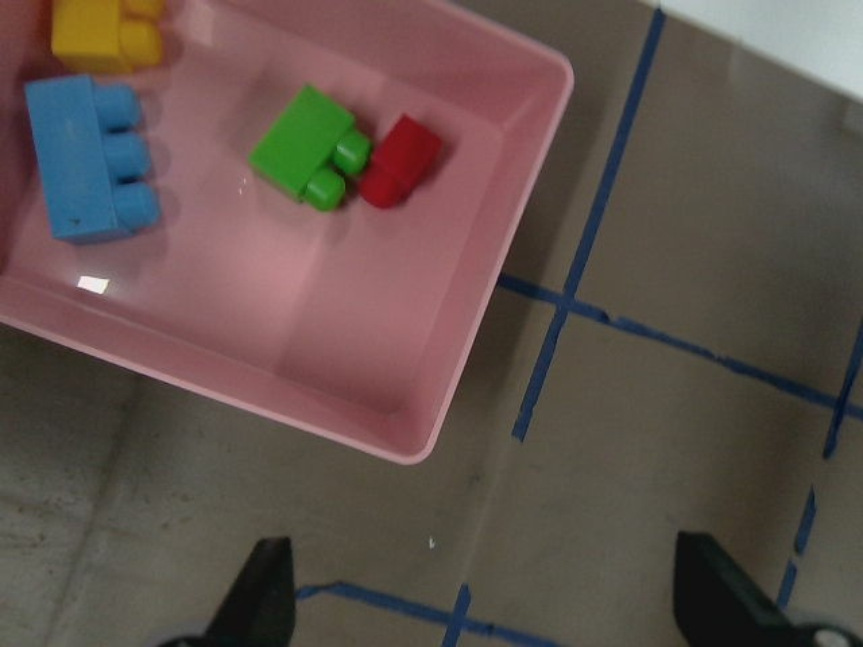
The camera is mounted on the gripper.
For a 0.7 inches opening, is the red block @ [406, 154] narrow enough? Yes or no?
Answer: no
